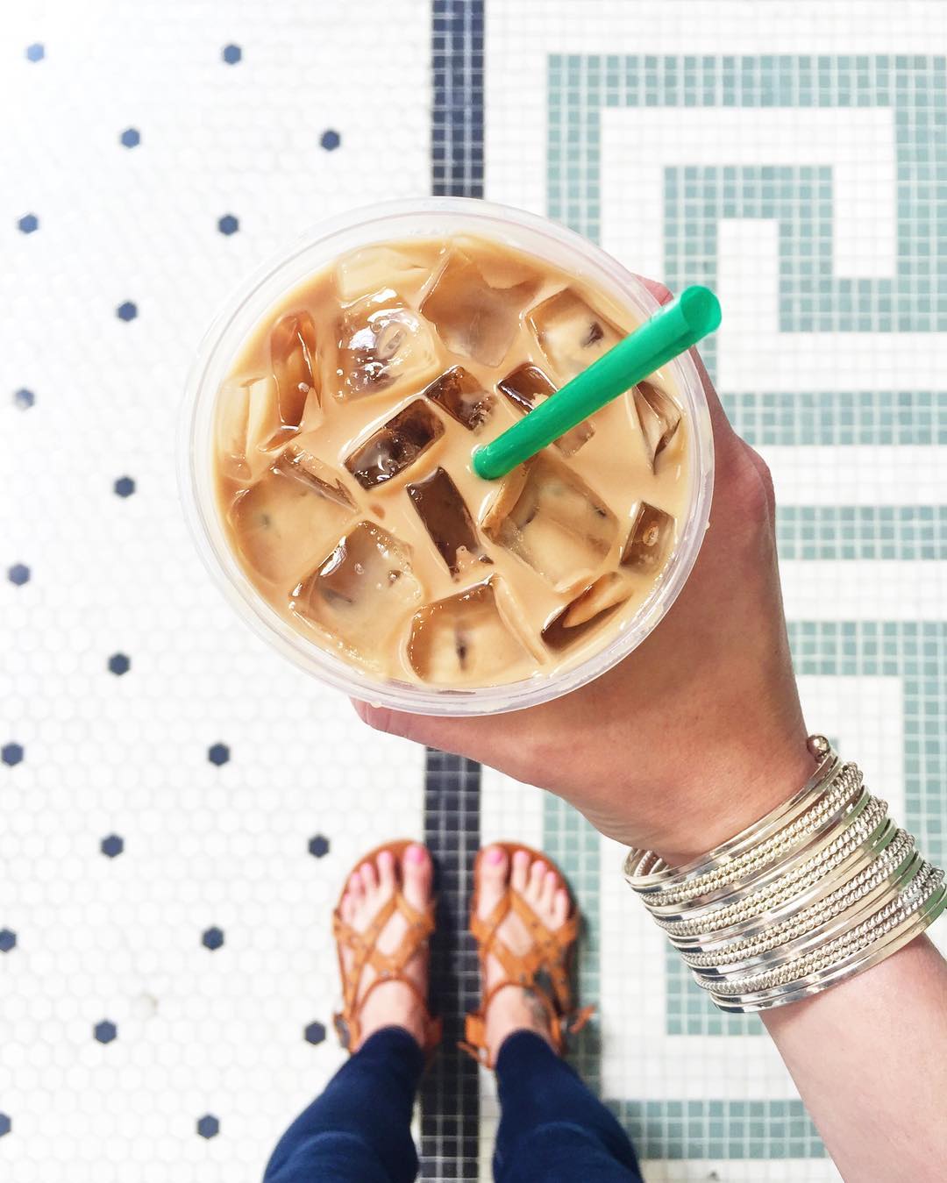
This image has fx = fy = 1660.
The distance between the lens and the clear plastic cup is 0.32 metres.
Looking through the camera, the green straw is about 0.28 metres away.
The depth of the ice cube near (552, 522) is 0.32 metres.
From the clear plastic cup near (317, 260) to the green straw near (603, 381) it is 0.07 metres.
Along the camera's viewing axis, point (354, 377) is 0.32 metres out.
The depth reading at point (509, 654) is 0.32 metres.
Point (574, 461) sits 0.31 metres from the camera.
